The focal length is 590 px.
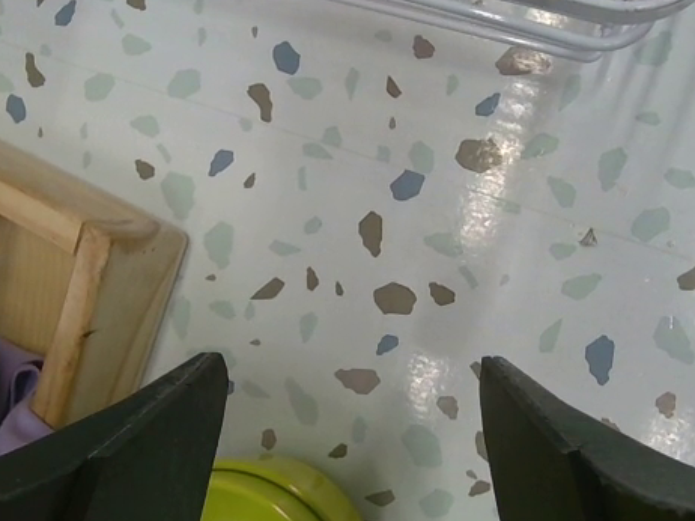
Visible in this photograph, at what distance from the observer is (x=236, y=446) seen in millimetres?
287

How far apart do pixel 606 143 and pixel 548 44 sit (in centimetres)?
4.7

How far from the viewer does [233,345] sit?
0.935ft

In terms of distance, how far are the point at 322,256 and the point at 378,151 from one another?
53 mm

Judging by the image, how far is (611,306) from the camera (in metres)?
0.23

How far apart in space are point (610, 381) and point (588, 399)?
0.01m

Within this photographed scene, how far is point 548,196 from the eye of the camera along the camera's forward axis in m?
0.23

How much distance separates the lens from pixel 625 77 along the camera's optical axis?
0.22 m

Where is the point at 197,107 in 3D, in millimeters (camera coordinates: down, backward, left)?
(-73, -286, 71)

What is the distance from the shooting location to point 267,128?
27.5cm

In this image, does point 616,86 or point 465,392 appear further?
point 465,392

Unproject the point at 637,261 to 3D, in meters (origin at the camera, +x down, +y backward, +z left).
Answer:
(0.000, -0.224, -0.114)

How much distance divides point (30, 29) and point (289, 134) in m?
0.16

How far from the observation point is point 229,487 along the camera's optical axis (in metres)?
0.21

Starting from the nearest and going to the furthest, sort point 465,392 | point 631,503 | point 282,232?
point 631,503 < point 465,392 < point 282,232

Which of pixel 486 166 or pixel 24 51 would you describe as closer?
pixel 486 166

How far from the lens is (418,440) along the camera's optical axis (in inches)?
10.10

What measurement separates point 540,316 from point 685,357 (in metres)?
0.06

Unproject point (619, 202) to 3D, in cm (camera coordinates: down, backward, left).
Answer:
(-2.3, -22.6, -10.8)

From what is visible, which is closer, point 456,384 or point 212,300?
point 456,384

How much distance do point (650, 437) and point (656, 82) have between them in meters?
0.14

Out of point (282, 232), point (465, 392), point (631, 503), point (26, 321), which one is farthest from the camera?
point (26, 321)

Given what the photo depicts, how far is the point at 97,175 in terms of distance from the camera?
0.31m
